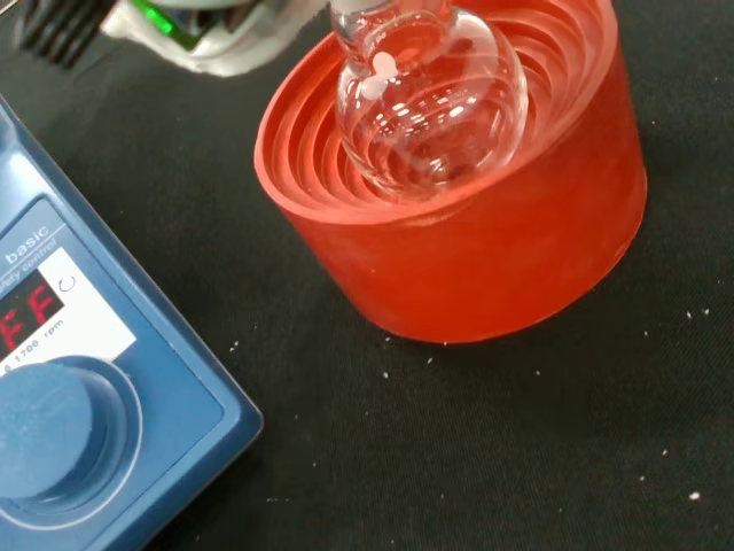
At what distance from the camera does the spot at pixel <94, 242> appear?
About 19.0 cm
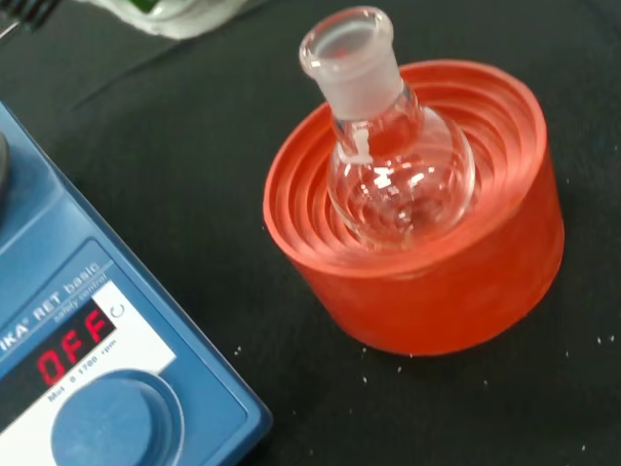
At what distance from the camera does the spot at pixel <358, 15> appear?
About 17.5 cm
